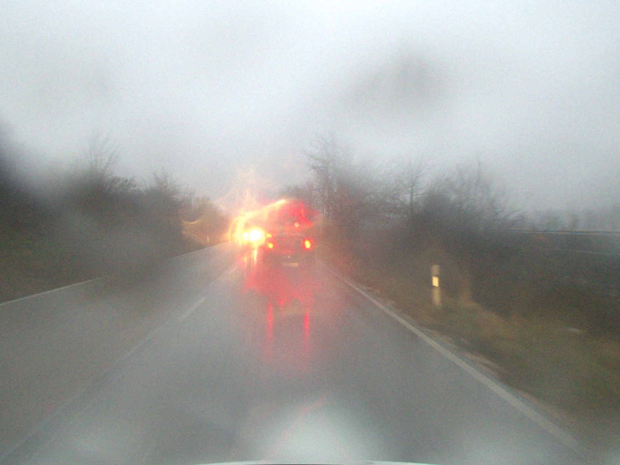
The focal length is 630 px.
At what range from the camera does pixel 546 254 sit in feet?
51.5

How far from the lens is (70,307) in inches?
469

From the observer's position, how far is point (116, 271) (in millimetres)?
23169

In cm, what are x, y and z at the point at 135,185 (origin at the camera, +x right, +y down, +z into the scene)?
(-1316, -342, 4683)

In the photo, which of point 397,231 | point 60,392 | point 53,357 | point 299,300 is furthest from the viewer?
point 397,231

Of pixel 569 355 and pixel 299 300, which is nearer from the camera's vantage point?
pixel 569 355

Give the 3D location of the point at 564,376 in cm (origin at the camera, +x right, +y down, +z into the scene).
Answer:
(277, 149, 691)

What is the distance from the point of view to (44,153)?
93.0 feet

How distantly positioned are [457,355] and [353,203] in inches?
1510

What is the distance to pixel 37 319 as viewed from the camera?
1071cm

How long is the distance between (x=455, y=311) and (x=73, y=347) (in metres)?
6.84

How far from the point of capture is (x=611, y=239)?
1413 cm

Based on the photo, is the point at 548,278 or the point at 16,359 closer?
the point at 16,359

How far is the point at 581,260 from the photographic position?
1411cm

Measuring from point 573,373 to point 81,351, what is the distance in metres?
5.81

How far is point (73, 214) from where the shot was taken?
106 feet

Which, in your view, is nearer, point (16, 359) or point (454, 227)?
point (16, 359)

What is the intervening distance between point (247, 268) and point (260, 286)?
634mm

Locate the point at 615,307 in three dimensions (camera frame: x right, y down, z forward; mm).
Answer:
(6449, 1519, 13435)

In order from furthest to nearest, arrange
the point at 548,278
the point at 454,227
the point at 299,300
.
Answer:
the point at 454,227, the point at 299,300, the point at 548,278

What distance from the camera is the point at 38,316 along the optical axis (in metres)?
10.9

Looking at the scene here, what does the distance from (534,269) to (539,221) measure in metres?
1.88

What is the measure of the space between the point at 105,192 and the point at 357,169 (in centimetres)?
1911
